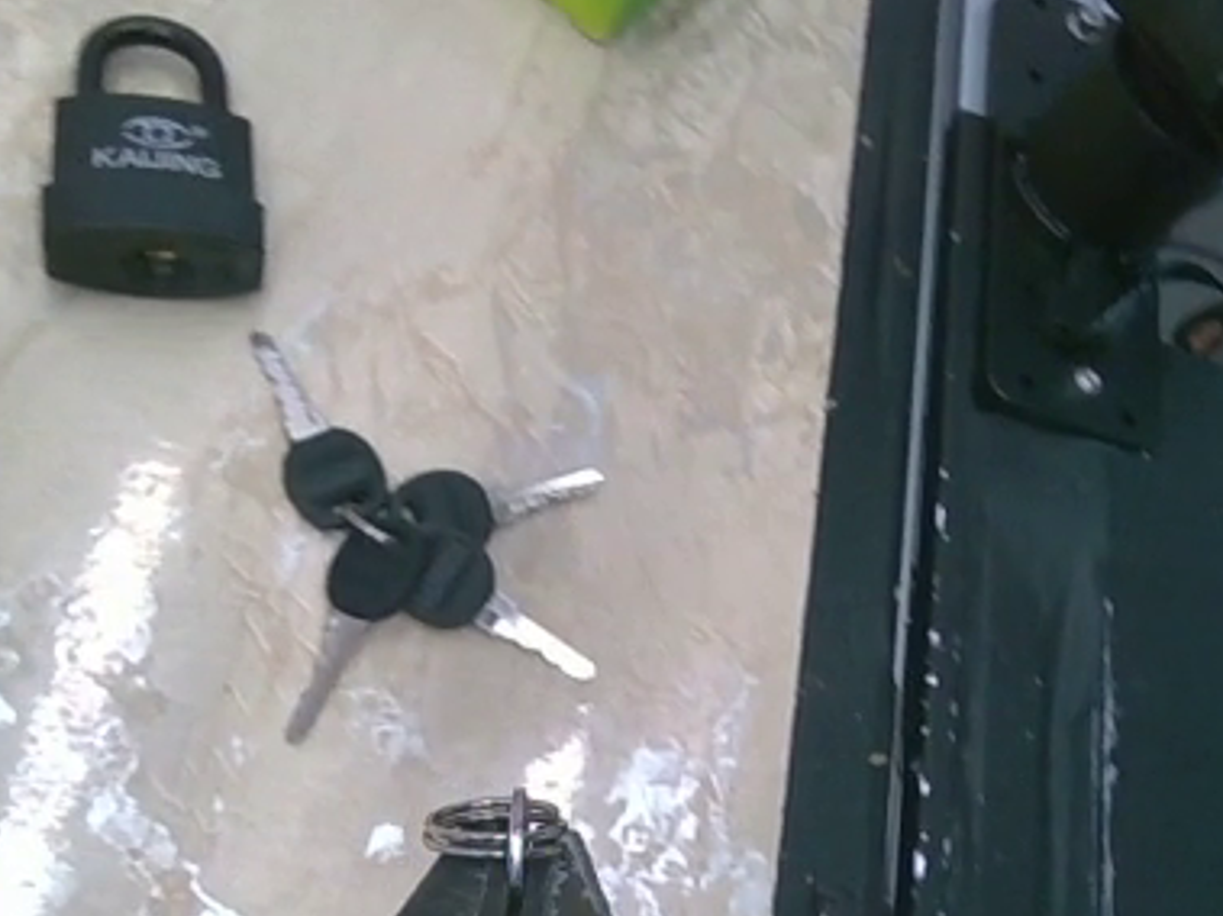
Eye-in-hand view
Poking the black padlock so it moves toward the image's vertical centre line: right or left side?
Left.
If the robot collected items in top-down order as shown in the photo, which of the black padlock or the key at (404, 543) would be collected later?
The key.
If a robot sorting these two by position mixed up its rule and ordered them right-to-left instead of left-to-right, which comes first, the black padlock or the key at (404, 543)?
The key.
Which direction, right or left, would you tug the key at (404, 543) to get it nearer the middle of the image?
Right.
